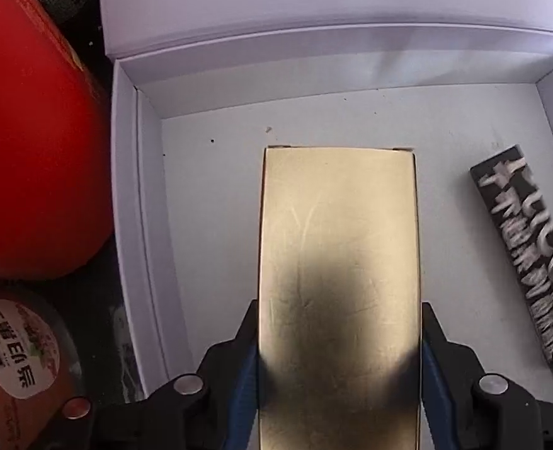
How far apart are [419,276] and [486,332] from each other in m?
0.099

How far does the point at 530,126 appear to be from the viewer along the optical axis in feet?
0.584

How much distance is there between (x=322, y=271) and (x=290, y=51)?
8.7 cm

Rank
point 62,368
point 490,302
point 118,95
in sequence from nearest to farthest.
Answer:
1. point 118,95
2. point 62,368
3. point 490,302

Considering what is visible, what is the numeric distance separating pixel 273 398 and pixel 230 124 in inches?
4.86

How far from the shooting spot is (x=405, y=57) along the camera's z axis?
0.149 metres

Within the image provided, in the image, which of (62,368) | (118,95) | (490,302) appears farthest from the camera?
(490,302)

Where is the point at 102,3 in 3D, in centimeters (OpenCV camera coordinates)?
(-6.5, -7.6, 11.0)

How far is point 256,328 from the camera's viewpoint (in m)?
0.104

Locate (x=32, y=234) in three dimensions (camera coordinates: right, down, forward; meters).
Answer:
(-0.083, 0.004, 0.112)

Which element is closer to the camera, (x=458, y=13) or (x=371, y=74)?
(x=458, y=13)

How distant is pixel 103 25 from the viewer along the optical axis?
0.374ft

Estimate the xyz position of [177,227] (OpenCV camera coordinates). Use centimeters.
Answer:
(-4.5, 0.1, 16.9)

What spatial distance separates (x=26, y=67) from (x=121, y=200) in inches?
2.05

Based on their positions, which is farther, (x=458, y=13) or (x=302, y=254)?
(x=458, y=13)

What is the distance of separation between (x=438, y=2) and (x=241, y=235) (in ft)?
0.415

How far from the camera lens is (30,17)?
0.081 metres

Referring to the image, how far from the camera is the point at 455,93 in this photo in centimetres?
17.9

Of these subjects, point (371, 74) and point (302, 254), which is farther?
point (371, 74)

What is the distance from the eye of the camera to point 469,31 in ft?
0.423

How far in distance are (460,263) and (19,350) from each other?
19.6 cm

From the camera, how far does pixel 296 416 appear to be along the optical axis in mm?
94

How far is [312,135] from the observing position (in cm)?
17.5
